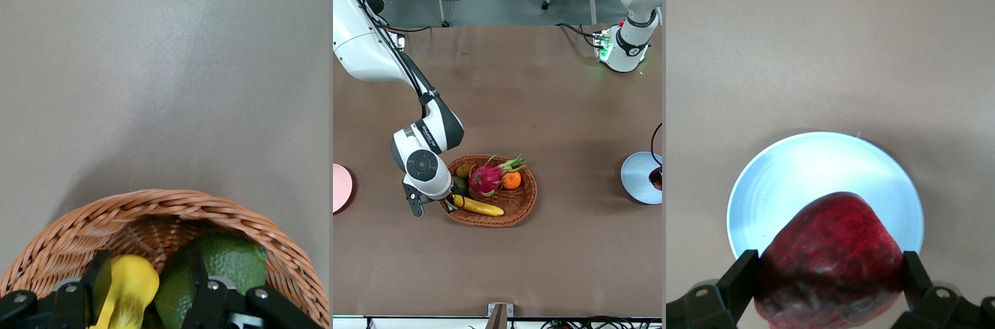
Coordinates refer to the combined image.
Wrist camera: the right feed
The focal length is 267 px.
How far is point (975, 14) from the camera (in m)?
0.249
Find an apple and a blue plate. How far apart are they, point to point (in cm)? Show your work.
Apple: pixel (831, 257), depth ≈ 12.5 cm
Blue plate: pixel (824, 168), depth ≈ 27.7 cm
Offset across the image ≈ 4.5 cm
Depth offset = 27.7 - 12.5 = 15.2 cm
Straight-line distance = √(offset across the image² + depth offset²) = √(4.5² + 15.2²) = 15.9 cm
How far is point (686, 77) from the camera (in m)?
0.267
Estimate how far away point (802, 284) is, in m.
0.124
